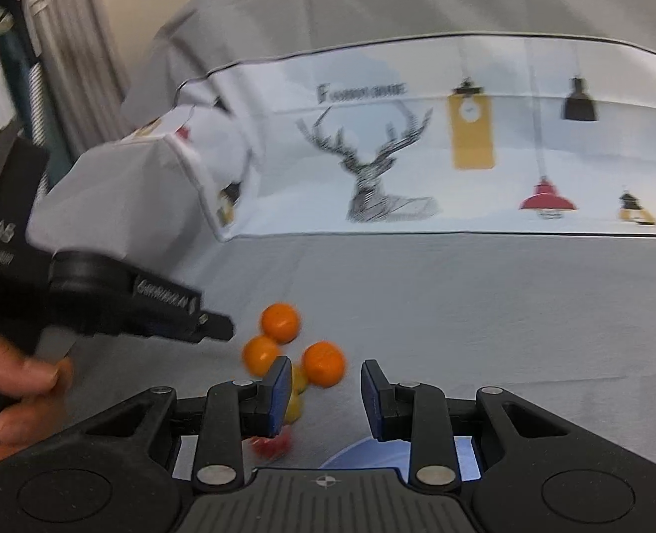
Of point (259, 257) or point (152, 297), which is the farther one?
point (259, 257)

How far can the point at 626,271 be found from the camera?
319 mm

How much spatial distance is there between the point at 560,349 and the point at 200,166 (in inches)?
18.45

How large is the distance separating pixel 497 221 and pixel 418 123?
0.185 m

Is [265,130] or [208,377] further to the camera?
[265,130]

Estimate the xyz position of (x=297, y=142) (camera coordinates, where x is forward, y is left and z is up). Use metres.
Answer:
(0.551, 0.047, 0.190)

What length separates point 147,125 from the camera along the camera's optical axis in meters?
0.577

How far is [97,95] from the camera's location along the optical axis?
2.520 ft

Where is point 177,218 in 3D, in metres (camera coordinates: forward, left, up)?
(0.440, 0.189, 0.061)

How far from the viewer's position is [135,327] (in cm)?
18.9

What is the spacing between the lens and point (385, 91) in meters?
0.502

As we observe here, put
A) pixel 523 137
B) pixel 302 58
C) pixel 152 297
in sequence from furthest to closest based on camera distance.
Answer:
pixel 302 58
pixel 523 137
pixel 152 297

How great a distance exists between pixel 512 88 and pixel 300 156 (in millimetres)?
336

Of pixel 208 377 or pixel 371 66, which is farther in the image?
pixel 371 66

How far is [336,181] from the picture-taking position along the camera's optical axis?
0.558 metres

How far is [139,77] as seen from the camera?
0.616m

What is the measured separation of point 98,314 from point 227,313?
24.3 centimetres

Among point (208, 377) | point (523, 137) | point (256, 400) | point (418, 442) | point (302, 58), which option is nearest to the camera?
point (418, 442)

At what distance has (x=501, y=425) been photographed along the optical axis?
0.230 ft

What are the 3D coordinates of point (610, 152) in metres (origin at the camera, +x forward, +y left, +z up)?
(0.408, -0.411, 0.171)

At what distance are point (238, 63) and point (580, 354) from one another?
596mm

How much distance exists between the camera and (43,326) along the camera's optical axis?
14.8 centimetres

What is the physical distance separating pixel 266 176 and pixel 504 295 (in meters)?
0.405
